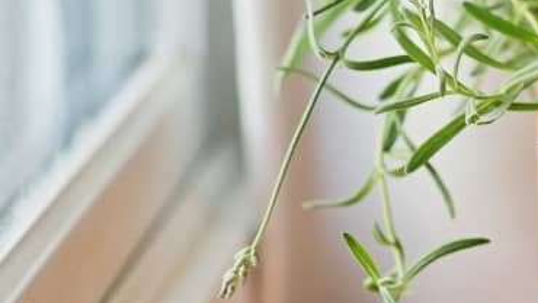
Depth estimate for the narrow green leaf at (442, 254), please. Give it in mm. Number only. 767
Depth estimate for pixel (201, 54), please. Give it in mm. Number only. 1119
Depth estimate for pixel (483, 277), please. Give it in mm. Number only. 1074
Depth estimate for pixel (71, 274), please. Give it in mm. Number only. 895
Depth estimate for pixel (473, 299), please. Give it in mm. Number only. 1078
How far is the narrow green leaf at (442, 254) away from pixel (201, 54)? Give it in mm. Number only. 378
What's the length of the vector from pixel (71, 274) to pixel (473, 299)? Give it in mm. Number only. 237
